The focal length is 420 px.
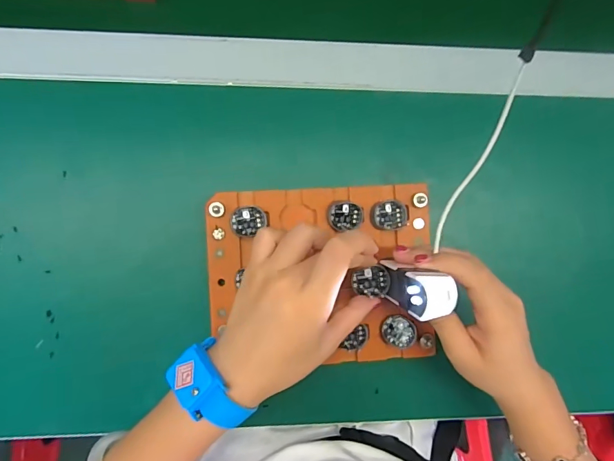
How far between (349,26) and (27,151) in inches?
13.43

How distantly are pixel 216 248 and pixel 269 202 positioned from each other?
0.058 meters

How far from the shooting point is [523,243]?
0.400 m

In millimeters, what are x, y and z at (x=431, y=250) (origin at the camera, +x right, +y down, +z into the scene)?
(88, 14, 296)

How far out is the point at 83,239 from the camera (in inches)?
14.13

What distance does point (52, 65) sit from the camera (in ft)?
1.116

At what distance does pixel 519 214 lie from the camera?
392 mm

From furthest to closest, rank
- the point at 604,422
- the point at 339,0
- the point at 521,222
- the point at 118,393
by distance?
the point at 604,422 > the point at 339,0 > the point at 521,222 > the point at 118,393

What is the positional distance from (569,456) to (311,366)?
198 mm

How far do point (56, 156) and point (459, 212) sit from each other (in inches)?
13.59

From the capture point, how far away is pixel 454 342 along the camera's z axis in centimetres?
29.4

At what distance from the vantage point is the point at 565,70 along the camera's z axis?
55.3cm

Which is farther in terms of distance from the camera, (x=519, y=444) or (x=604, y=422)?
(x=604, y=422)

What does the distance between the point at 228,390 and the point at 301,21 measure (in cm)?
39.3

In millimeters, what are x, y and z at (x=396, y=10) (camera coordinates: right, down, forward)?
(95, -234, 444)

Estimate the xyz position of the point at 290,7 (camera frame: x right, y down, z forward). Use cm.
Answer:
(-1.9, -24.5, 46.0)

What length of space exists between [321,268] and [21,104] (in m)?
0.278

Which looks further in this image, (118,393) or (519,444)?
(118,393)

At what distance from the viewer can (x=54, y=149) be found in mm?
343

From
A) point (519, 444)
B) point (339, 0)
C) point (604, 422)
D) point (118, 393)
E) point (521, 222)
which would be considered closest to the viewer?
point (519, 444)

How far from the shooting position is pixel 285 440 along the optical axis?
1.178 ft

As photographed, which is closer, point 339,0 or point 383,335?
point 383,335

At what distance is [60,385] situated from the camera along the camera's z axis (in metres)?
0.345
